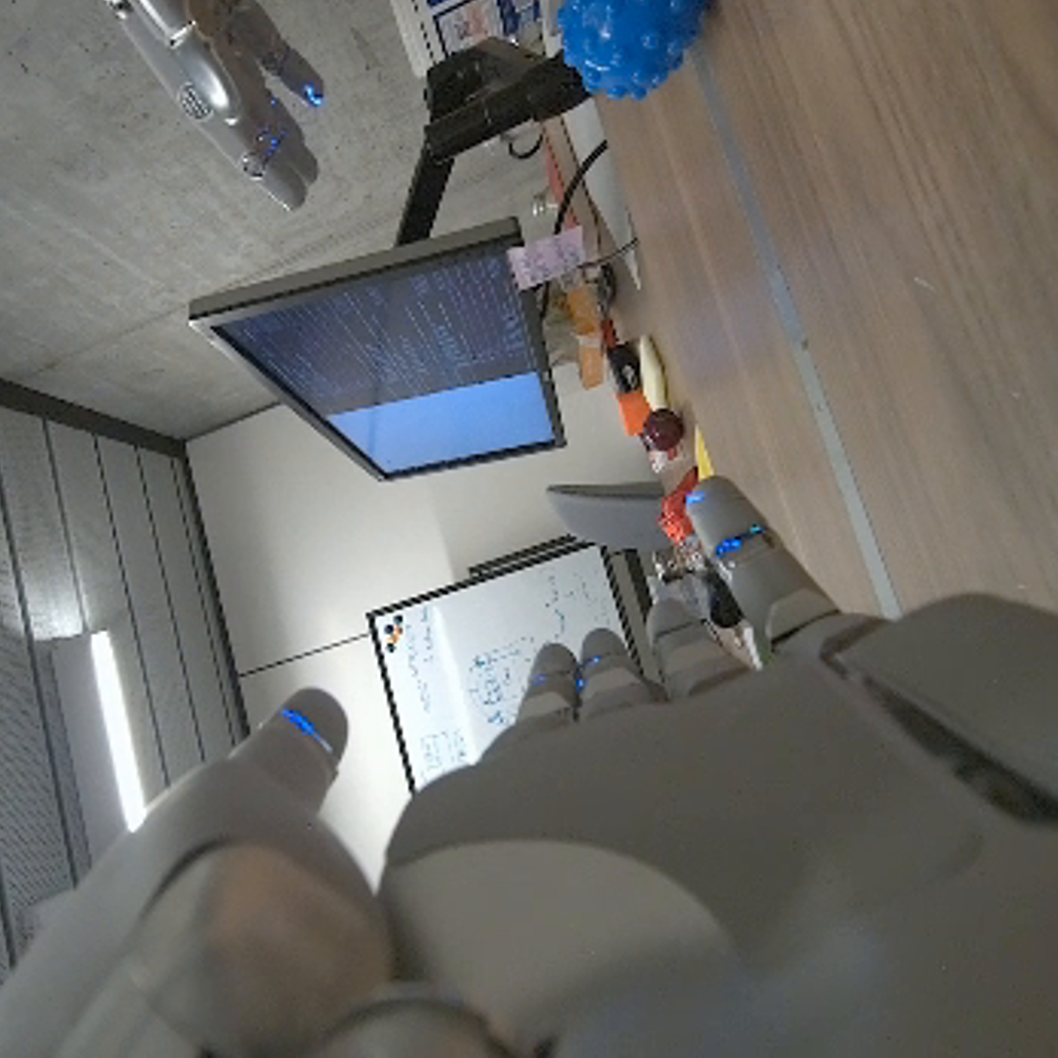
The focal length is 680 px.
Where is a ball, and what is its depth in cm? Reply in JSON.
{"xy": [635, 19], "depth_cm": 26.9}
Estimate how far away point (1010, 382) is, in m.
0.168
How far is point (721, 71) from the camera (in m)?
0.294
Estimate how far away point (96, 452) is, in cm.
223.3
